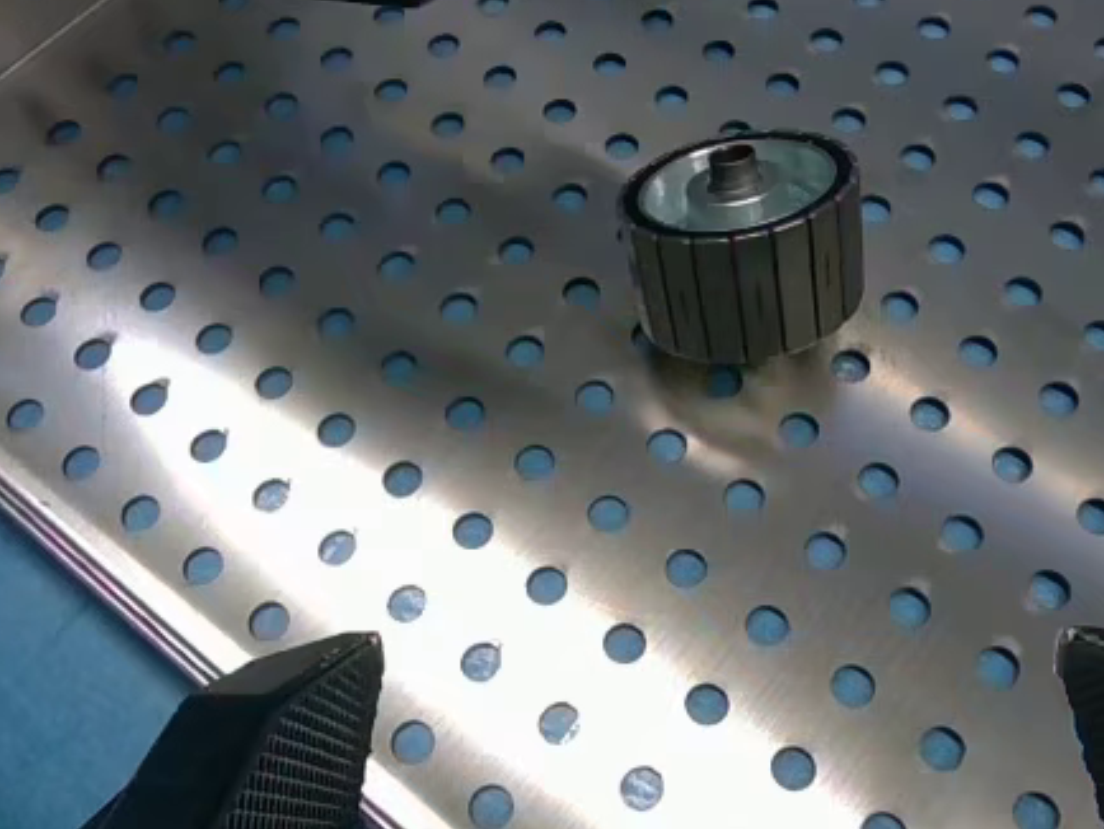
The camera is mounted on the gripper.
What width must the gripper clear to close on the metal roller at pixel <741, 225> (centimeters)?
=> 4.0
